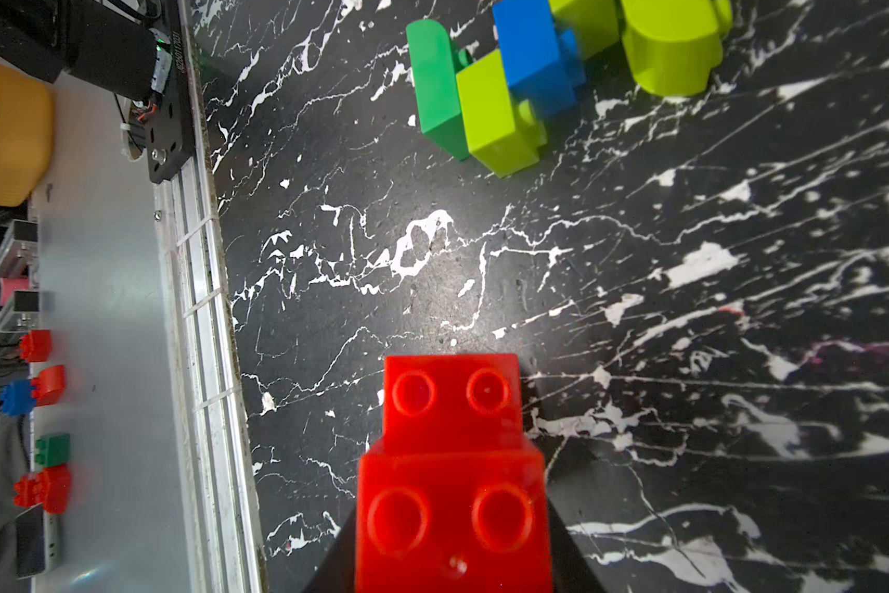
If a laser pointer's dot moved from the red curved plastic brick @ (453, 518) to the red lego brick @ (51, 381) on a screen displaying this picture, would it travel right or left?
Left
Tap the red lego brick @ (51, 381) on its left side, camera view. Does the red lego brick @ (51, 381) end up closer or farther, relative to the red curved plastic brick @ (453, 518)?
Closer
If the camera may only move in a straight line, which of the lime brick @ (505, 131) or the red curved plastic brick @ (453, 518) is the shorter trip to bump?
The red curved plastic brick
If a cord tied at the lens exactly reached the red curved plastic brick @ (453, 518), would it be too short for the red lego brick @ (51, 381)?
Yes
